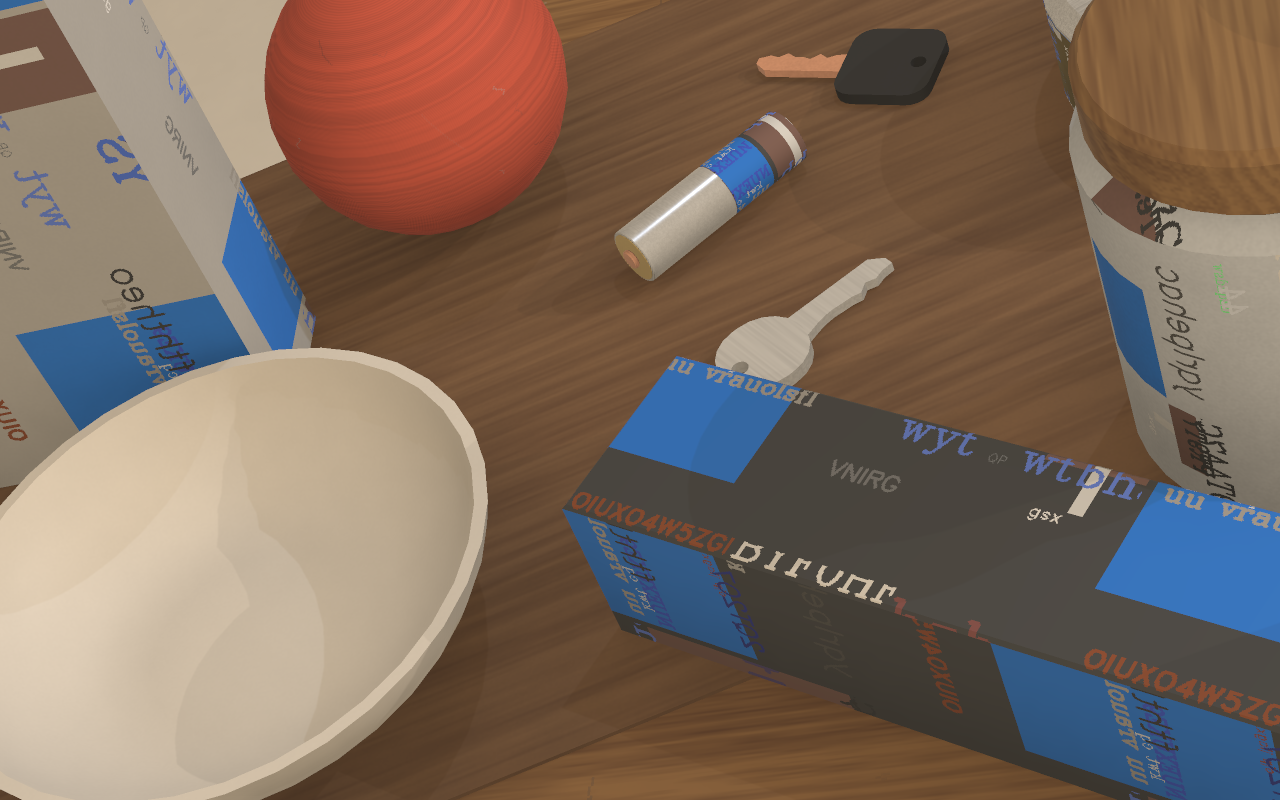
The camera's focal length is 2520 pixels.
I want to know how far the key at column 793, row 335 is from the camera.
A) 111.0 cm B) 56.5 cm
B)
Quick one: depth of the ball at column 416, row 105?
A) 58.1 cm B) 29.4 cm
A)
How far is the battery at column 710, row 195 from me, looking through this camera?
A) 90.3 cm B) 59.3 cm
B)
